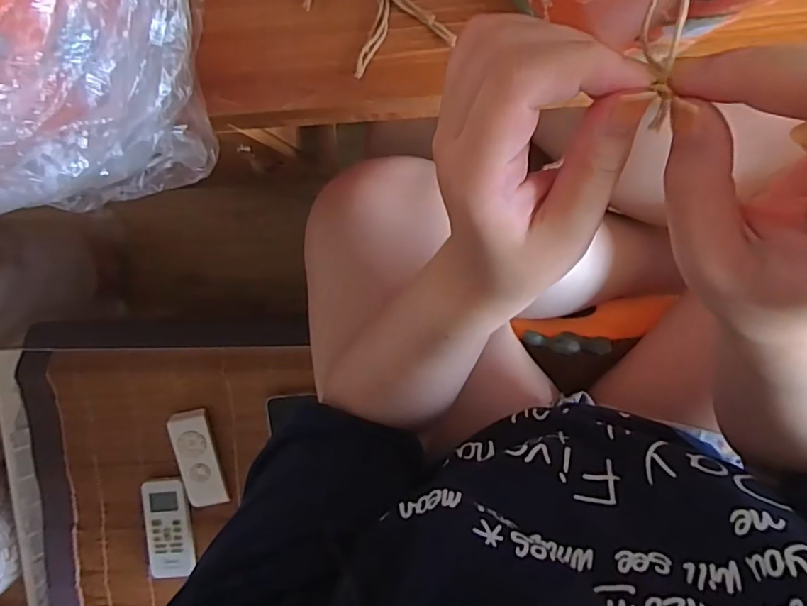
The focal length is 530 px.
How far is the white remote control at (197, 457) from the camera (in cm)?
68.4
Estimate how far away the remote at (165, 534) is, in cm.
70.0
